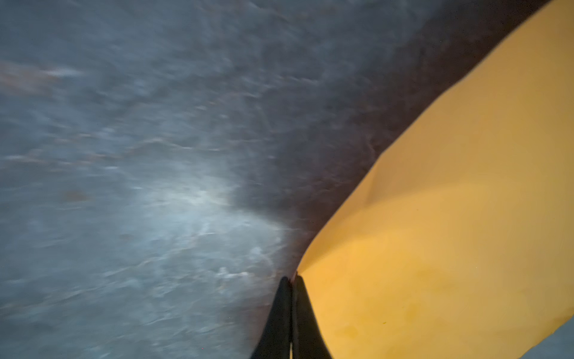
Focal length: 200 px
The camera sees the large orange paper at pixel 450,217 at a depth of 11.8 cm.
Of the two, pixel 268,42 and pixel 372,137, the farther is pixel 372,137.
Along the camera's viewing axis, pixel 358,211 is 11.7 cm out.
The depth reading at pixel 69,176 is 9.4 cm.
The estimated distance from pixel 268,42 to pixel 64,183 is 11.3 cm.
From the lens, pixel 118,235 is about 10.8 cm away.
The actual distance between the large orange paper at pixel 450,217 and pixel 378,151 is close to 6.1 cm.
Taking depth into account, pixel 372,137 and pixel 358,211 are 4.1 cm apart.
